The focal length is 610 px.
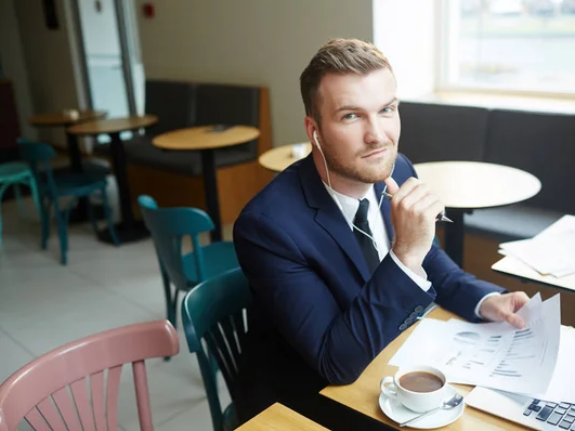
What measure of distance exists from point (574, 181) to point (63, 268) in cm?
317

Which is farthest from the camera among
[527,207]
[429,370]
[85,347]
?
[527,207]

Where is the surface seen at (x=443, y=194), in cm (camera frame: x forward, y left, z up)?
(235, -60, 8)

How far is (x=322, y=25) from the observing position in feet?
13.6

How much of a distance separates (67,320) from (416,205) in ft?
8.90

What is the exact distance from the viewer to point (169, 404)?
2.53m

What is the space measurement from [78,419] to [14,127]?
700cm

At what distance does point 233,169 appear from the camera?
4.55 m

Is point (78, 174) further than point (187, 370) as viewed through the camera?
Yes

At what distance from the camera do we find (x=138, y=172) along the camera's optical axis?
522 centimetres

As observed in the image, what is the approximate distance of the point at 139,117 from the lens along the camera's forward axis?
4943 millimetres

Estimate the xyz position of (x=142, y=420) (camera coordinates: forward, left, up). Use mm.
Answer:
(1339, 316, -447)

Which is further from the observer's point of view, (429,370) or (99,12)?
(99,12)

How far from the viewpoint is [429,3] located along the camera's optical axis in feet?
13.3

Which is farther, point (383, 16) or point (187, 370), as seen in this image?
point (383, 16)

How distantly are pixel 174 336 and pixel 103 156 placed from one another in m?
4.50

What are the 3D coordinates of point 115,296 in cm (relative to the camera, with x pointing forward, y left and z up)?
(360, 101, -47)

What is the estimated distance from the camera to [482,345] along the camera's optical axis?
4.00ft

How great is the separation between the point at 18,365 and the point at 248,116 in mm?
2546

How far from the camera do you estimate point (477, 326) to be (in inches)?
51.6

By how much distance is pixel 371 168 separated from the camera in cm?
124

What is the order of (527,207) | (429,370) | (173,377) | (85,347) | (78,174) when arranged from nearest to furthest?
1. (429,370)
2. (85,347)
3. (173,377)
4. (527,207)
5. (78,174)

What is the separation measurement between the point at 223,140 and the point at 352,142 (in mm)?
2612
